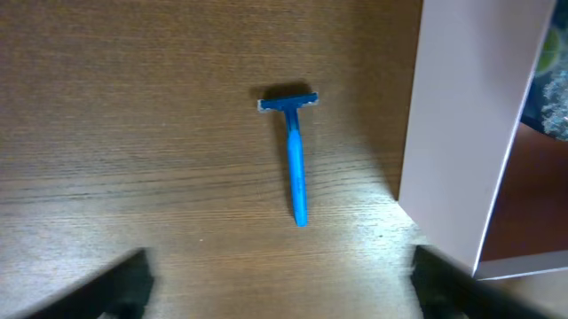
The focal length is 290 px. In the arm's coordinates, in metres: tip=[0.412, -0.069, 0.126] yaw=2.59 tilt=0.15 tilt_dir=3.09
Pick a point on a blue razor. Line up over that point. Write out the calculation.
Blue razor: pixel (287, 105)
Where the gripper would land: (260, 137)
Offset right in the image: about 0.019 m
Offset up in the image: about 0.027 m
Image right, in the arm's axes = (cos(yaw), sin(yaw)) = (cos(2.59), sin(2.59)) = (-0.852, 0.524)
Image up, in the arm's axes = (-sin(yaw), cos(yaw)) = (-0.524, -0.852)
Move = offset right * image right + offset up * image up = 0.019 * (-0.852, 0.524) + 0.027 * (-0.524, -0.852) = (-0.030, -0.013) m
New position = tip + move = (0.412, -0.069) + (-0.030, -0.013) = (0.382, -0.082) m
Length of the move = sqrt((-0.030)^2 + (-0.013)^2) = 0.033 m
Already lined up (within 0.02 m)? 0.033 >= 0.02, so no
